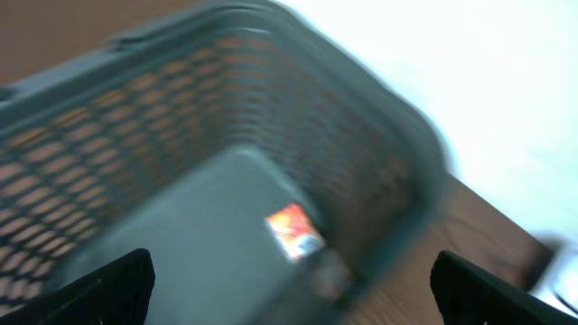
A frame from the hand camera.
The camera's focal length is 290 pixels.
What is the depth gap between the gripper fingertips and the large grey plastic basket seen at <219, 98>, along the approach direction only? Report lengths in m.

0.314 m.

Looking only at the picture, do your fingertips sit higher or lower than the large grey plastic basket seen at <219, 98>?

Lower.

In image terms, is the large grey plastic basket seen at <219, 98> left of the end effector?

Yes.

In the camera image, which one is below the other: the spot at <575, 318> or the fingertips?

The spot at <575, 318>.

